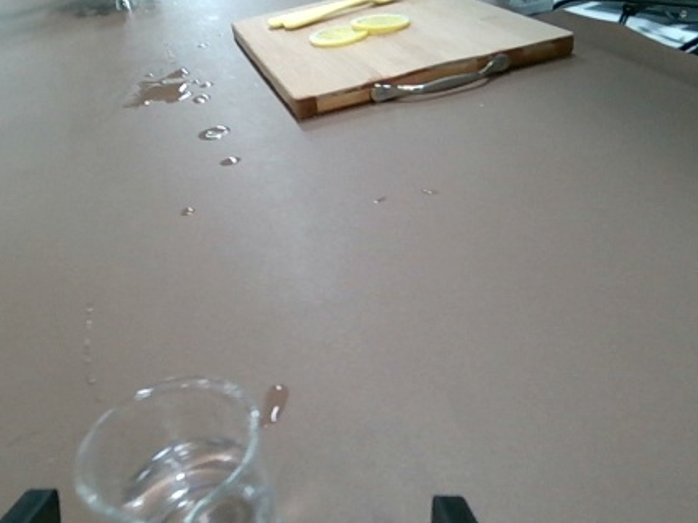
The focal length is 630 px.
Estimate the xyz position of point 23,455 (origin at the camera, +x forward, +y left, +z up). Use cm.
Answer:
(23.8, 12.9, -7.7)

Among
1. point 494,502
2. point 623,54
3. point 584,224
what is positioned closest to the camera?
point 494,502

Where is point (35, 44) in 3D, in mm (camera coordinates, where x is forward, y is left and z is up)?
(922, 475, 329)

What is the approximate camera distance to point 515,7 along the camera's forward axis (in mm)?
657

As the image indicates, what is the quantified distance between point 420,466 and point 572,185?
0.684ft

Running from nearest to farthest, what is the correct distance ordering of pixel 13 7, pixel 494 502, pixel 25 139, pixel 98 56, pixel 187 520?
pixel 187 520, pixel 494 502, pixel 25 139, pixel 98 56, pixel 13 7

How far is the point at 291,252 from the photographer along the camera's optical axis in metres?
0.34

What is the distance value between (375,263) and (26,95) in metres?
0.56

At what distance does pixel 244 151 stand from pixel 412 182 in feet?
0.47

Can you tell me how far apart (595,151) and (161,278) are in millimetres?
265

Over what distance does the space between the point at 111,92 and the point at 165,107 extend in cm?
10.9

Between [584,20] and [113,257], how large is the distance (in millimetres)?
491

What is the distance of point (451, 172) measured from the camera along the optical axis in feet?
1.29

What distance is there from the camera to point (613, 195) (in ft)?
1.14

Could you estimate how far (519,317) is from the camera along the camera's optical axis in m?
0.27

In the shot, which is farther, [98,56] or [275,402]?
[98,56]

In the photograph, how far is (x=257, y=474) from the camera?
0.20 metres

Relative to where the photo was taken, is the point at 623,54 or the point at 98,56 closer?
the point at 623,54

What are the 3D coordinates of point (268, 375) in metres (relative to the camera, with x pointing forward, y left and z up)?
(0.262, 0.034, -0.047)

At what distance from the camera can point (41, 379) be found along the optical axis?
0.902 feet

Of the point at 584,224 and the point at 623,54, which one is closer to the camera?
the point at 584,224

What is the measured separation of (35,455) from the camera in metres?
0.24

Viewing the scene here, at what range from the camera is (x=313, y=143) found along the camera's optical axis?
458 mm
